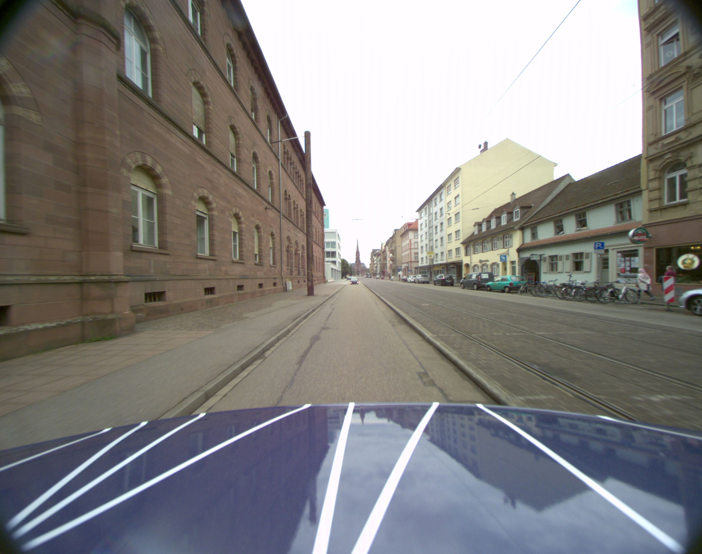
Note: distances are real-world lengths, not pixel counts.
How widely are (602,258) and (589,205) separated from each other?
3970 millimetres

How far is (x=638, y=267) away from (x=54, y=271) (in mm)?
24688

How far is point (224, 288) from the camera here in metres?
12.8

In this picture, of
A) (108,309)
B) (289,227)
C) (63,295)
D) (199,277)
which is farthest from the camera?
(289,227)

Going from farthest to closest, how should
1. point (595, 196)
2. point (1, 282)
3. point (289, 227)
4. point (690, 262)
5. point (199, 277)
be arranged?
point (289, 227) → point (595, 196) → point (690, 262) → point (199, 277) → point (1, 282)

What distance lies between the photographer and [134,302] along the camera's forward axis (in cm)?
763

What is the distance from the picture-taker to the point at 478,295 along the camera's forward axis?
60.8 feet

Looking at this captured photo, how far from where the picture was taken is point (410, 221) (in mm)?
78512

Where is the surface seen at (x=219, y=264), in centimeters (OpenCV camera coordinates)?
(-661, -62, 1254)

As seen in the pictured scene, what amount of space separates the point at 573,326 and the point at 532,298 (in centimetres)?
1048

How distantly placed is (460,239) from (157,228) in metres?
39.2

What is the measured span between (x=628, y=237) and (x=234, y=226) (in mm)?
23808

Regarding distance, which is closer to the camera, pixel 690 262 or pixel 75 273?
pixel 75 273

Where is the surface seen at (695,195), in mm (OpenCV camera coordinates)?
(16675, -3938, 11980)

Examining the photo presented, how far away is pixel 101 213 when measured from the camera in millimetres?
5831

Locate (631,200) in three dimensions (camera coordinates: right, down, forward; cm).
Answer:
(1711, -465, 1508)

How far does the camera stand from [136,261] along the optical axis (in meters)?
7.80

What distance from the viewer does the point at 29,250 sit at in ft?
15.8

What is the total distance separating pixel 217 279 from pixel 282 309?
3549 millimetres

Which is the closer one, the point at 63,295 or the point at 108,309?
the point at 63,295

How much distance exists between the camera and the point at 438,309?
10.7 meters

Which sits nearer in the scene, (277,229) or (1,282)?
(1,282)

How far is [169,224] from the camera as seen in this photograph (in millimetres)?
9249
